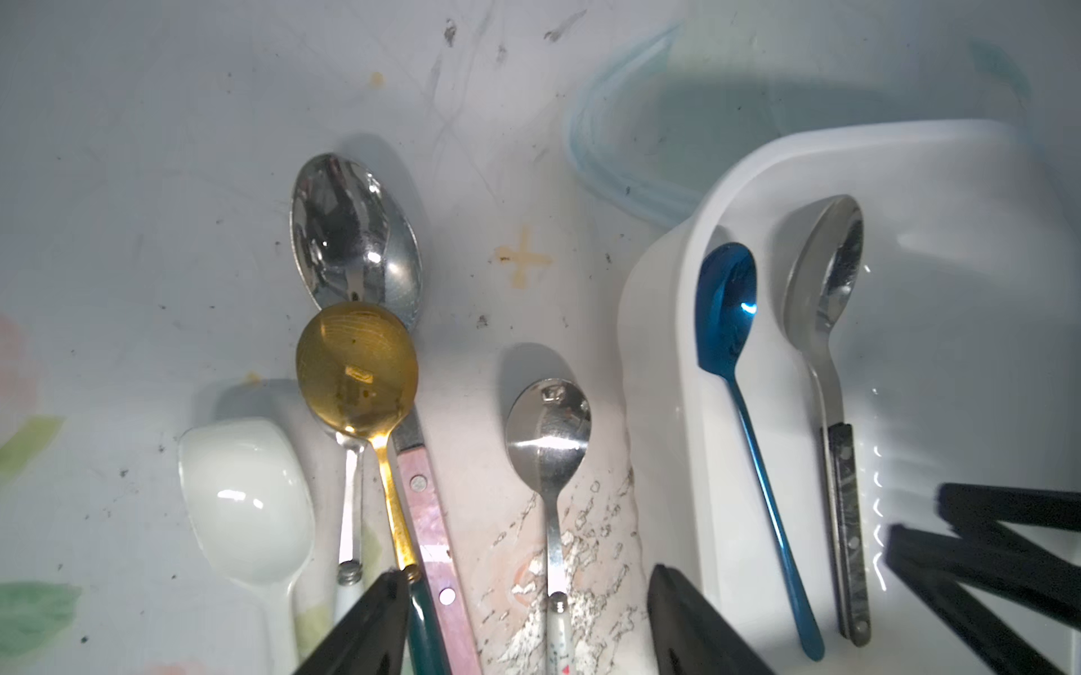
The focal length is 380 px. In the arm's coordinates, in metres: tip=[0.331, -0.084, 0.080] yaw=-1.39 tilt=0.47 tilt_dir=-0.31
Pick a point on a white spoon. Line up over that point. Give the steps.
White spoon: at (242, 476)
Spot straight below the gripper: (494, 469)
Offset right in the image ~ -0.089 m
Offset up in the image ~ 0.009 m
Image right, in the arm's axes = (cos(yaw), sin(yaw)) = (cos(-1.39), sin(-1.39)) = (0.180, -0.984)
Image up, in the arm's axes = (-sin(yaw), cos(yaw)) = (0.984, 0.180)
Move = offset right * image right + offset up * image up = -0.089 * (0.180, -0.984) + 0.009 * (0.984, 0.180) = (-0.007, 0.089) m
New position = tip + move = (0.331, -0.084) + (-0.007, 0.089) = (0.324, 0.005) m
Distance to move = sqrt((-0.007)**2 + 0.089**2) = 0.089 m
Lined up before the move (within 0.02 m)? 0.089 >= 0.02, so no
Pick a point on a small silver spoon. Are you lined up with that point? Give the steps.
Small silver spoon: at (549, 423)
Spot straight below the gripper: (494, 469)
Offset right in the image ~ 0.017 m
Offset up in the image ~ 0.022 m
Image right, in the arm's axes = (cos(yaw), sin(yaw)) = (cos(-1.39), sin(-1.39)) = (0.180, -0.984)
Image up, in the arm's axes = (-sin(yaw), cos(yaw)) = (0.984, 0.180)
Move = offset right * image right + offset up * image up = 0.017 * (0.180, -0.984) + 0.022 * (0.984, 0.180) = (0.025, -0.013) m
New position = tip + move = (0.331, -0.084) + (0.025, -0.013) = (0.356, -0.097) m
Distance to move = sqrt(0.025**2 + (-0.013)**2) = 0.028 m
Lined up (within 0.02 m)? 0.028 >= 0.02, so no
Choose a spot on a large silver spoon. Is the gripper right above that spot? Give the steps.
Large silver spoon: at (827, 265)
Spot straight below the gripper: (494, 469)
Offset right in the image ~ 0.134 m
Offset up in the image ~ 0.079 m
Image right, in the arm's axes = (cos(yaw), sin(yaw)) = (cos(-1.39), sin(-1.39)) = (0.180, -0.984)
Image up, in the arm's axes = (-sin(yaw), cos(yaw)) = (0.984, 0.180)
Move = offset right * image right + offset up * image up = 0.134 * (0.180, -0.984) + 0.079 * (0.984, 0.180) = (0.102, -0.118) m
New position = tip + move = (0.331, -0.084) + (0.102, -0.118) = (0.433, -0.202) m
Distance to move = sqrt(0.102**2 + (-0.118)**2) = 0.156 m
Lined up (within 0.02 m)? 0.156 >= 0.02, so no
